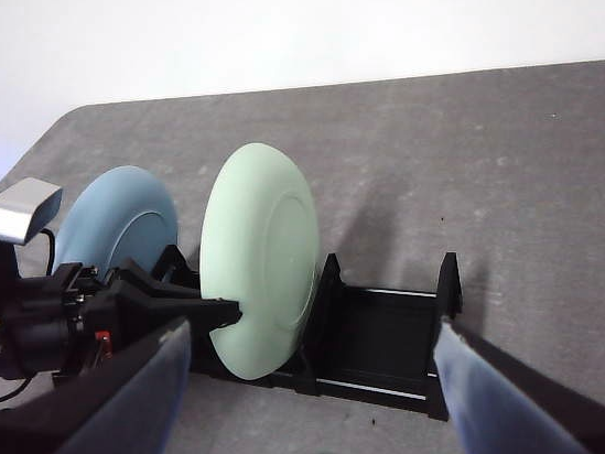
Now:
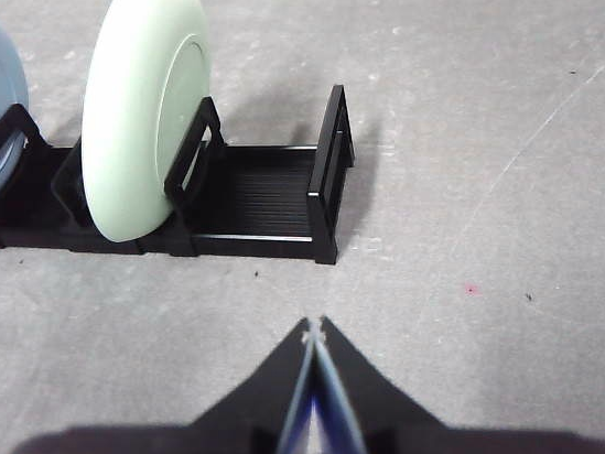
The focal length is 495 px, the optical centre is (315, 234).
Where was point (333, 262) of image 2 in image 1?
[445, 419]
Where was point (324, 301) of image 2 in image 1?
out of view
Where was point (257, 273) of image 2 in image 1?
[374, 421]
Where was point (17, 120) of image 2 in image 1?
[170, 258]
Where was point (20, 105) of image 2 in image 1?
[173, 245]
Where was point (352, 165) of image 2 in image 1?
[460, 311]
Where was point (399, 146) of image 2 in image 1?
[507, 294]
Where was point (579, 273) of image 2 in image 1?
out of view
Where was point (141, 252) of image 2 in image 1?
[271, 386]
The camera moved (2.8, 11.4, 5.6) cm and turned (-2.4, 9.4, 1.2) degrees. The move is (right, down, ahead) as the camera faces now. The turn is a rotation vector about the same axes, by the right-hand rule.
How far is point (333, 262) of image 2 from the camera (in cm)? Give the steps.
Same point in image 1: (445, 419)
Lens distortion: small
Without the rotation = (445, 419) rotated by (2.4, -9.4, -1.2) degrees = (363, 389)
Parallax in y = 389 - 262 = 127 px
Pixels from centre = 389 - 234 = 155 px
Depth = (focal length * move down - pixels from centre * move ahead) / parallax = (495 * 11.4 - 155 * 5.6) / 127 = (5643 - 868) / 127 = 4775 / 127 = 37.6 cm
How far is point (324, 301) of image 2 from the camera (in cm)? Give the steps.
Same point in image 1: out of view, so can't triangulate
Depth ≈ 36.4 cm
